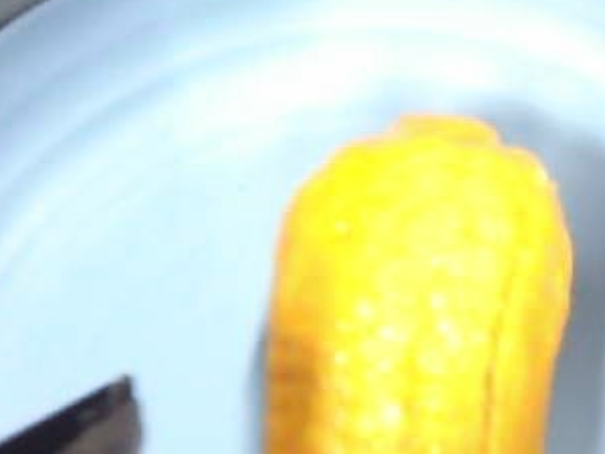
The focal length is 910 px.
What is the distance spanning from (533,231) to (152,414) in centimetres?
5.3

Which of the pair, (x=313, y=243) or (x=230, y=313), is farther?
(x=230, y=313)

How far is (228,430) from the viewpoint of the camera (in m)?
0.155

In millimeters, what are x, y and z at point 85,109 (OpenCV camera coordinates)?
(-38, -21, 168)

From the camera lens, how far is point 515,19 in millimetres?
140

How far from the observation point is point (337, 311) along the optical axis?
11.4 cm

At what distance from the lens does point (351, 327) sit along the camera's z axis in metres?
0.112

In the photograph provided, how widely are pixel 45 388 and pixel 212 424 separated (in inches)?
1.33

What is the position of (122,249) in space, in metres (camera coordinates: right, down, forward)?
(-0.032, 0.004, 0.170)

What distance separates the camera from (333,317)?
114 mm

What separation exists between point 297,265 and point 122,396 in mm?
27

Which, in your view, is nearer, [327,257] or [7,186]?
[327,257]

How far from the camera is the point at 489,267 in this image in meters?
0.110

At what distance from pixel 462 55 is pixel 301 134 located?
1.25 inches

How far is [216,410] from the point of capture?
0.157m

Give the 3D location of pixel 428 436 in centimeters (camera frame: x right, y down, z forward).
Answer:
(1.5, 2.5, 10.7)

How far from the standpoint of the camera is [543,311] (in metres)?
0.115

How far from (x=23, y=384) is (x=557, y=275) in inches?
4.01

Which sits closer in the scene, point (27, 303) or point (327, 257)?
point (327, 257)

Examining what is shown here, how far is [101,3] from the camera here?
158 millimetres

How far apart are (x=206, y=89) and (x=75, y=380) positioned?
0.057 m
